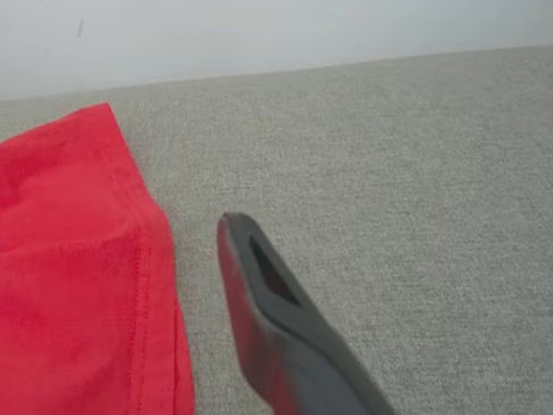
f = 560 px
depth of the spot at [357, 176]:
30.7 centimetres.
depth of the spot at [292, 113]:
36.3 centimetres.
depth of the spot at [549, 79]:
40.3 centimetres.
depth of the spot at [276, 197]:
29.1 centimetres.
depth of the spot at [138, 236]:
24.4 centimetres.
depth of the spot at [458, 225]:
28.1 centimetres.
